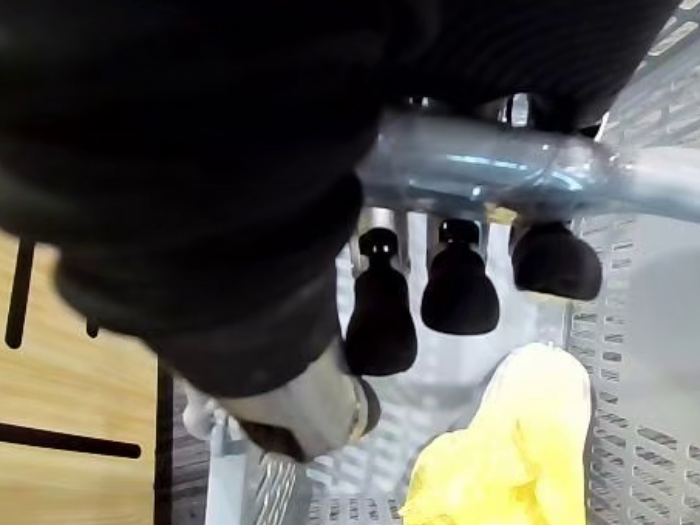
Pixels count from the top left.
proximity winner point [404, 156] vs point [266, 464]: point [404, 156]
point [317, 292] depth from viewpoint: 0.07 metres
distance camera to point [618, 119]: 0.32 metres
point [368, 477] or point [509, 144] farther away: point [368, 477]
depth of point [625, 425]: 0.28 metres
